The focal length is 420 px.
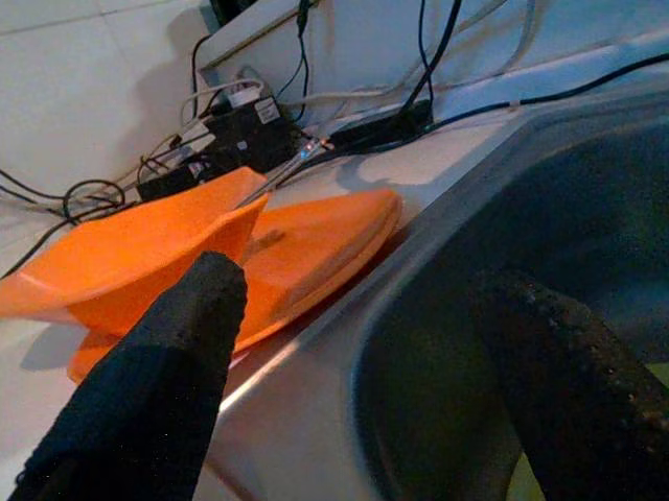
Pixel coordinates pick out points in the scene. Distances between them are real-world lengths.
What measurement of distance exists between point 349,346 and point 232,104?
0.58 meters

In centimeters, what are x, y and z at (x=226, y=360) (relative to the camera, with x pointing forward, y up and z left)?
(8.6, -2.4, 2.2)

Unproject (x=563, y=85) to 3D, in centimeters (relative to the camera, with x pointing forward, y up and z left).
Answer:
(41.2, 16.1, -22.8)

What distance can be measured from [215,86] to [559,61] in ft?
2.08

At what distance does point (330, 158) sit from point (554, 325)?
501 millimetres

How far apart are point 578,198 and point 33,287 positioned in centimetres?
39.7

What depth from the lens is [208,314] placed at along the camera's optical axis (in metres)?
0.08

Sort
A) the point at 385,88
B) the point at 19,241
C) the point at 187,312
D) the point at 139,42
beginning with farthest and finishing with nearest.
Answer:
the point at 139,42 → the point at 19,241 → the point at 385,88 → the point at 187,312

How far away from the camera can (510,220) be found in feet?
1.00

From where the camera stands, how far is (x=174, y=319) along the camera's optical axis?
0.234 ft

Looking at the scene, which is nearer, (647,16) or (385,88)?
(647,16)

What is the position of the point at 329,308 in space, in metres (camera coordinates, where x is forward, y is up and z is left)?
(0.224, -0.033, 0.002)

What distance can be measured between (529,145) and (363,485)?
1.009 ft

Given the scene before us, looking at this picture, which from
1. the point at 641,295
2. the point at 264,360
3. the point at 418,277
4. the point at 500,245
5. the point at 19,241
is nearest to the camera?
the point at 264,360

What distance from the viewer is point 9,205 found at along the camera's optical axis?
2.122ft

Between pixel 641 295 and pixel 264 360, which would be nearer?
pixel 264 360

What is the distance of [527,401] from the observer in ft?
0.26

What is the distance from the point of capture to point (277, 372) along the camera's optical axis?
19.7 cm

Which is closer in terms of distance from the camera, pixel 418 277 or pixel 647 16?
pixel 418 277

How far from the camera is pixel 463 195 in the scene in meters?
0.31

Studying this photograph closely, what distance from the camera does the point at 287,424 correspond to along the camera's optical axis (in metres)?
0.17

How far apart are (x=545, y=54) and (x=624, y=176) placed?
172mm

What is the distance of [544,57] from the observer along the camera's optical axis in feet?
1.38
